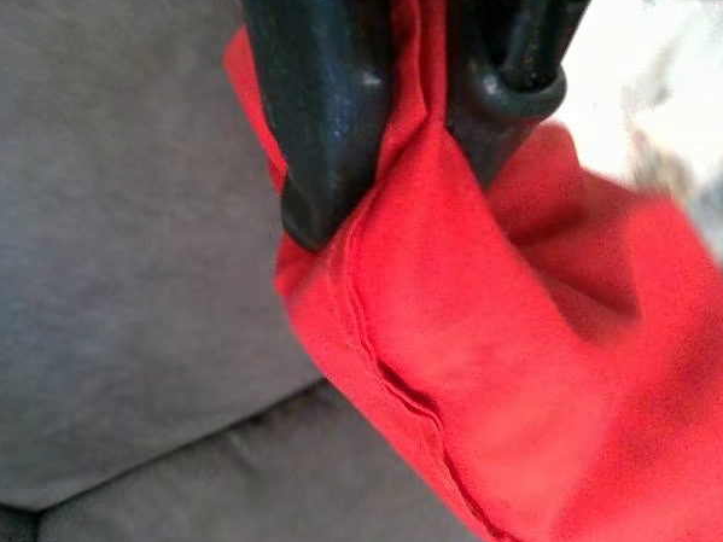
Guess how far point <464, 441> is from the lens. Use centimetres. 8.3 cm
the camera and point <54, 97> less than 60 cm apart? Yes
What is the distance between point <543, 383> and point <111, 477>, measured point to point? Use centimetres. 55.5 cm
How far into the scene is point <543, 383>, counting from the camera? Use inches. 2.9 in
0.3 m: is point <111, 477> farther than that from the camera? Yes
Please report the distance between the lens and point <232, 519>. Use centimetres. 45.1 cm
